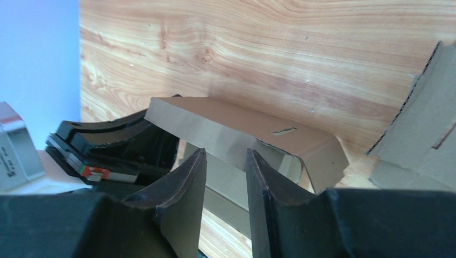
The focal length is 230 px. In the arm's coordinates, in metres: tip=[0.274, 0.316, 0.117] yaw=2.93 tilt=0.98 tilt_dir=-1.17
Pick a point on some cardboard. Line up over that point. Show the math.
Cardboard: pixel (413, 149)
Where the gripper would land: (230, 151)
Gap right in the picture ≈ 0.096 m
Gap up in the picture ≈ 0.000 m
Picture right, in the arm's axes = (cos(yaw), sin(yaw)) = (cos(2.93), sin(2.93)) = (-0.978, 0.210)
Picture up, in the arm's axes = (-sin(yaw), cos(yaw)) = (-0.210, -0.978)
Move = gap right × picture right + gap up × picture up = 0.096 × (-0.978, 0.210) + 0.000 × (-0.210, -0.978) = (-0.094, 0.020) m
Goal = tip + move = (0.274, 0.316) + (-0.094, 0.020) = (0.180, 0.336) m
Distance to move = √((-0.094)² + 0.020²) = 0.096 m
Lined up already (within 0.02 m)? 0.096 ≥ 0.02, so no
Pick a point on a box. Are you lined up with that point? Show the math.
Box: pixel (219, 126)
Where the gripper would land: (230, 151)
Gap right in the picture ≈ -0.015 m
Gap up in the picture ≈ 0.016 m
Picture right, in the arm's axes = (cos(yaw), sin(yaw)) = (cos(2.93), sin(2.93)) = (-0.978, 0.210)
Picture up, in the arm's axes = (-sin(yaw), cos(yaw)) = (-0.210, -0.978)
Move = gap right × picture right + gap up × picture up = -0.015 × (-0.978, 0.210) + 0.016 × (-0.210, -0.978) = (0.011, -0.019) m
Goal = tip + move = (0.274, 0.316) + (0.011, -0.019) = (0.285, 0.297) m
Distance to move = √(0.011² + (-0.019)²) = 0.022 m
Lined up (within 0.02 m)? 0.022 ≥ 0.02, so no
